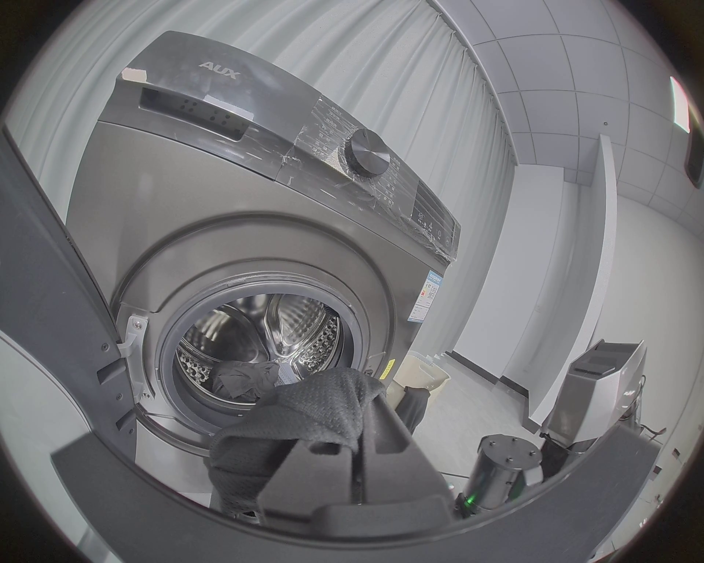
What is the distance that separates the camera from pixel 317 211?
0.202m

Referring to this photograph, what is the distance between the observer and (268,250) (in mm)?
199

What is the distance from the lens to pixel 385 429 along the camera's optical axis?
0.064 meters

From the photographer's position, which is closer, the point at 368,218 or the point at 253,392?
the point at 368,218

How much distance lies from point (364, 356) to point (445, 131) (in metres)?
1.465

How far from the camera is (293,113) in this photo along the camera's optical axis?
0.149 m

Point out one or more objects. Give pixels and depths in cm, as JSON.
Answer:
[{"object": "garment", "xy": [307, 418], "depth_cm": 6.5}]

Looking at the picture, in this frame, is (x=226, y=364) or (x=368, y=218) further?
(x=226, y=364)

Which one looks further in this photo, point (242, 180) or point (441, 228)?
point (441, 228)

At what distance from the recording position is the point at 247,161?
147 millimetres

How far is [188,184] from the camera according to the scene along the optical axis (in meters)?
0.127

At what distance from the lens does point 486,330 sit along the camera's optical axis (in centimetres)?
196.8

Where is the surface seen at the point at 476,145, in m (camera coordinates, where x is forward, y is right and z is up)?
(1.258, 1.092, 1.186)

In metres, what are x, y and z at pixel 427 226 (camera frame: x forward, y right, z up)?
(0.300, 0.126, 0.091)

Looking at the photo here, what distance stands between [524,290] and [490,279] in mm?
447

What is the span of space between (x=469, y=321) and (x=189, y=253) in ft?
8.643

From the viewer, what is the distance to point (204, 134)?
0.117 metres

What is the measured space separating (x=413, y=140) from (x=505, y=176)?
187.7cm
